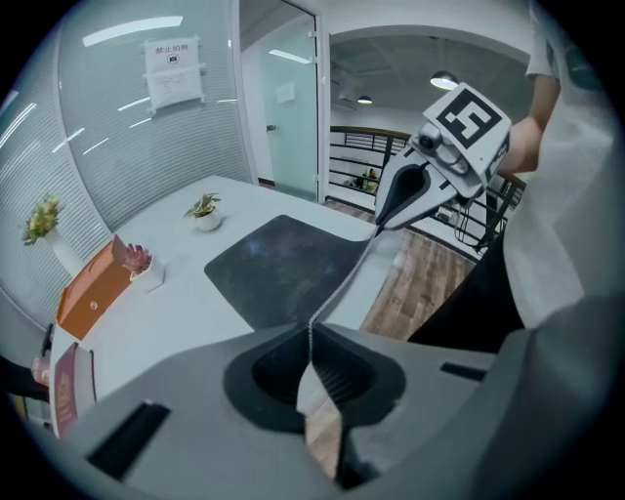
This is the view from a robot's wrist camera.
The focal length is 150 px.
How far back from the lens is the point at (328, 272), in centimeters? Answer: 21.6 centimeters.
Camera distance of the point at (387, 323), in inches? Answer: 33.0 inches.
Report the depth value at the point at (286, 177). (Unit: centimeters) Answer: 214.9 centimeters.
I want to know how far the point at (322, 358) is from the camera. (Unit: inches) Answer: 3.3 inches.
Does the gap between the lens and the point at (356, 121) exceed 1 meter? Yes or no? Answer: Yes.
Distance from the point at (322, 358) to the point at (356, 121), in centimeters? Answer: 515.7 centimeters.
